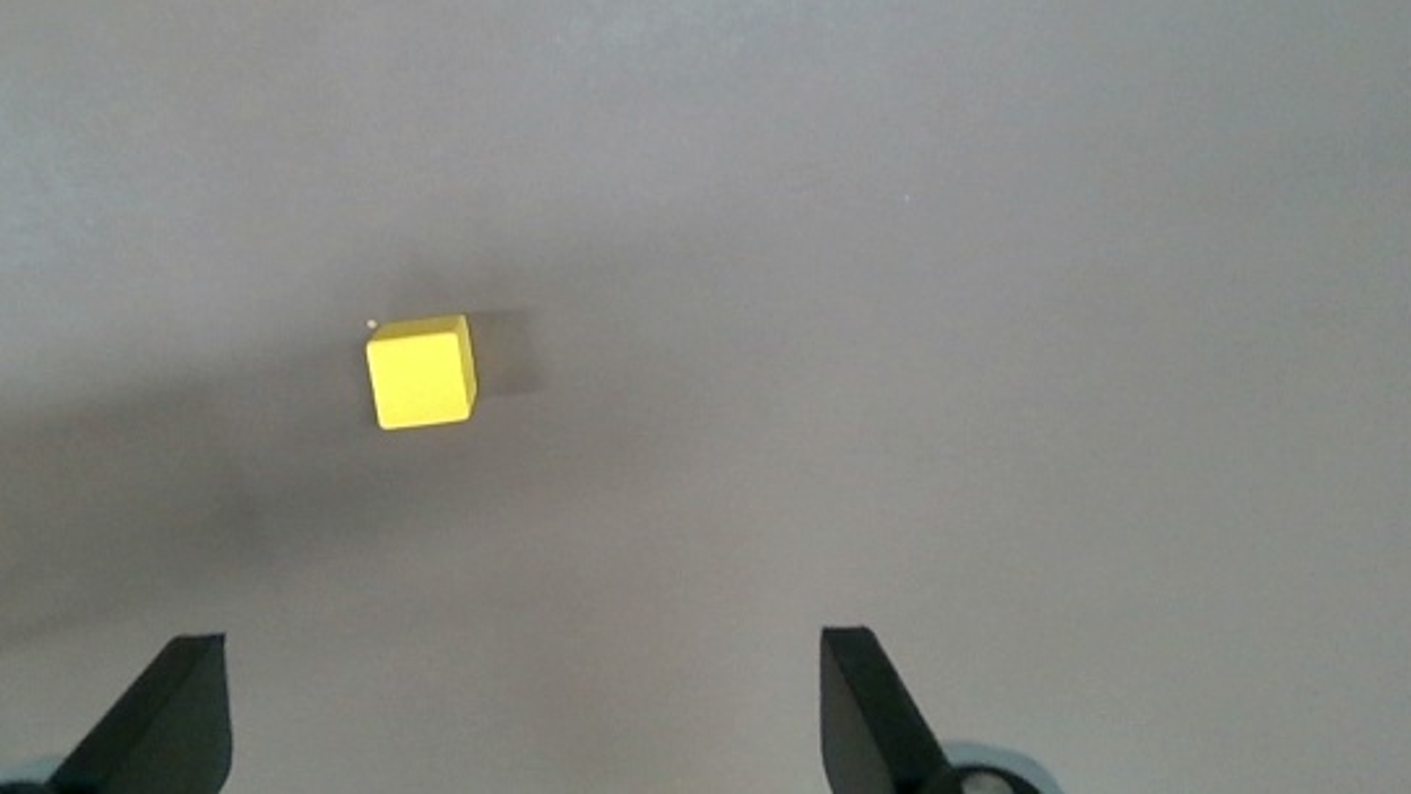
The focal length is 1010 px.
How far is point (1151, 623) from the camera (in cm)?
60.1
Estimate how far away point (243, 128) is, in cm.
56.0
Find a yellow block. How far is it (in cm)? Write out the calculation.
Position in the image: (420, 363)
Edge pixels: (373, 379), (471, 365)
Apparent size = sqrt((471 - 373)**2 + (379 - 365)**2) = 99 px
Physical size ~ 5.3 cm
Depth = focal length * physical size / apparent size = 1010 * 5.3 / 99 = 54.1 cm
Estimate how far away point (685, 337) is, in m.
0.575
